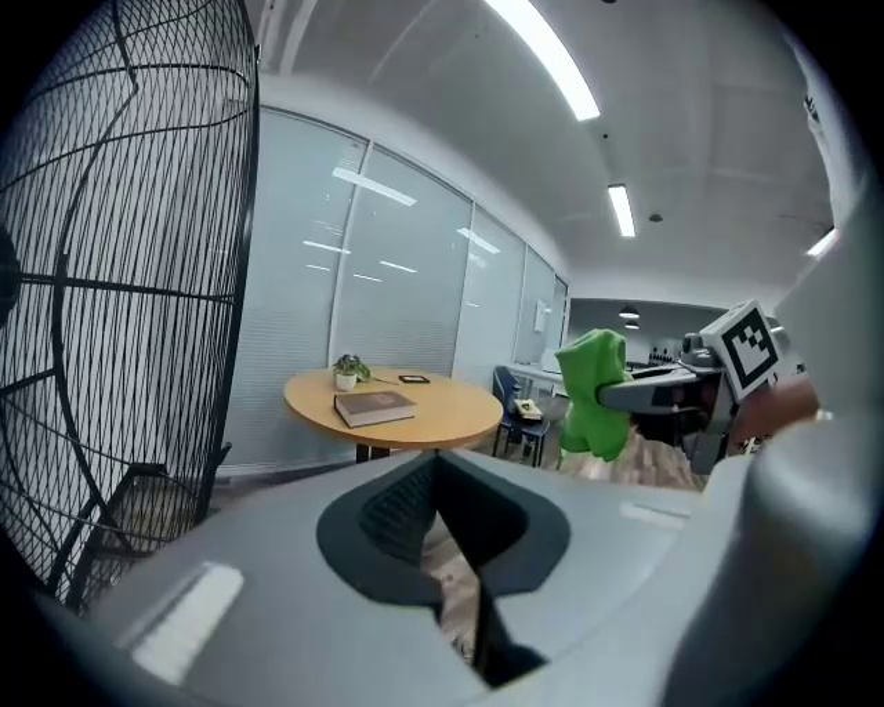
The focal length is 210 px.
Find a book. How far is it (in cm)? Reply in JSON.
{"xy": [361, 409], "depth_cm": 55.3}
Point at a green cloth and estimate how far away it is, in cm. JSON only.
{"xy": [594, 362], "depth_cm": 18.7}
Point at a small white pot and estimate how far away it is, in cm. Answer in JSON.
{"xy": [346, 384], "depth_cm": 78.9}
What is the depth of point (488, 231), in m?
2.02
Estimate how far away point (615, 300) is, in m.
3.39
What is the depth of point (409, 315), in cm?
155.7
